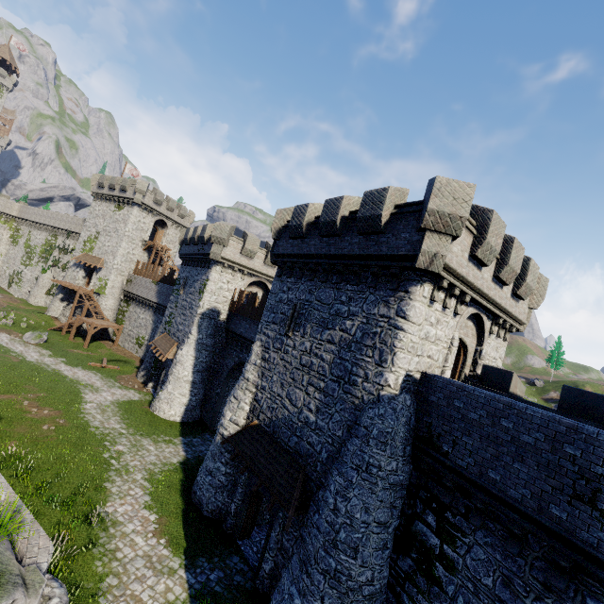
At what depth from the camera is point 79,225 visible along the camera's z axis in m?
51.2

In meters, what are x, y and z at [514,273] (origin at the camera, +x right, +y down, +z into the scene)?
(9.45, -1.28, 13.41)

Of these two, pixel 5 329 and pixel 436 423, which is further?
pixel 5 329

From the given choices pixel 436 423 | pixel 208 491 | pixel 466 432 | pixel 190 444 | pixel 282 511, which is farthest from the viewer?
pixel 190 444

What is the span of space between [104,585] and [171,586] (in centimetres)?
228

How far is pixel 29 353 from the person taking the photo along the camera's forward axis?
30.3 m

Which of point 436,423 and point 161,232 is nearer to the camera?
point 436,423

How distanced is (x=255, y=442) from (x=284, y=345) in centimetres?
484

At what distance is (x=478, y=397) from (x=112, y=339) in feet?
157

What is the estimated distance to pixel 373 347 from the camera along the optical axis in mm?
11594

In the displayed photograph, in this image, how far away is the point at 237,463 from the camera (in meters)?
16.1

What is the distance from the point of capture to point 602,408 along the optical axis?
10172 mm

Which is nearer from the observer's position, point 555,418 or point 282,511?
point 555,418

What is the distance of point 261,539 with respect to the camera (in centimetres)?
1507

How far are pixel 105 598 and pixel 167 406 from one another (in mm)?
15721

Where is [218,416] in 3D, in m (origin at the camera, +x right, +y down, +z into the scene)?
(-7.18, 9.86, 25.97)

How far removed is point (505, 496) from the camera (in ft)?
26.8

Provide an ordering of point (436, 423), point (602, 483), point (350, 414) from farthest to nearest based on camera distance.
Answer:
point (350, 414) → point (436, 423) → point (602, 483)

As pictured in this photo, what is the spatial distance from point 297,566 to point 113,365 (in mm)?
31445

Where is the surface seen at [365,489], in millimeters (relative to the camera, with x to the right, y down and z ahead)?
(2111, 6208, 10008)

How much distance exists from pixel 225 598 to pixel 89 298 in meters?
43.7

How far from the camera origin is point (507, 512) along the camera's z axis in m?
8.13

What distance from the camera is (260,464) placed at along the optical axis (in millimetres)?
13492
